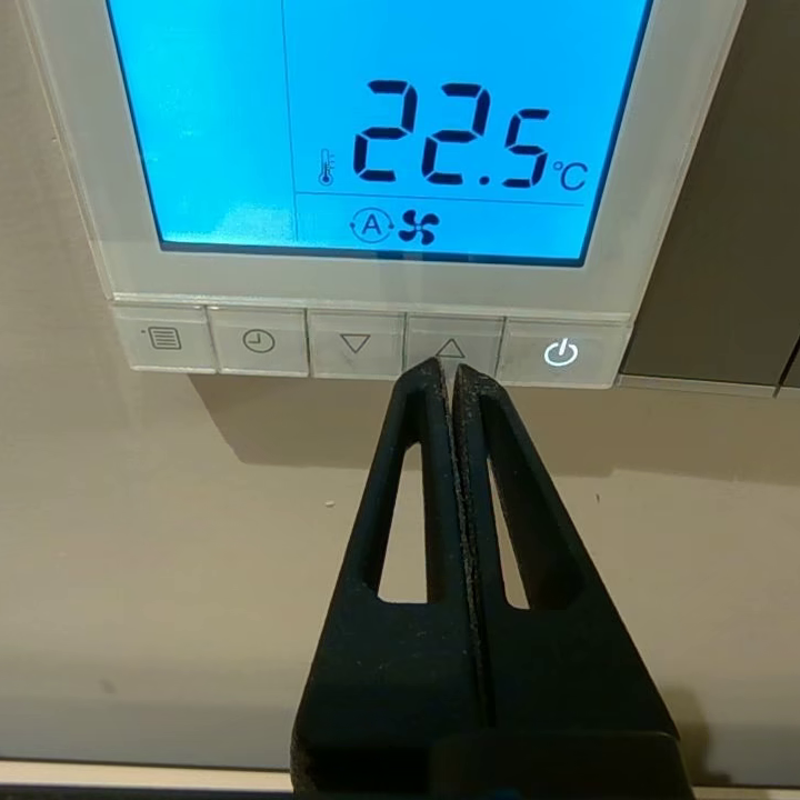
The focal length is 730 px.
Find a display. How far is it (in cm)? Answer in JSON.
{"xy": [371, 129], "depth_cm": 9.8}
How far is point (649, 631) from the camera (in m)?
0.226
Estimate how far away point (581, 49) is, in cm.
8.9
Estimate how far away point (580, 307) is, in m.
0.116
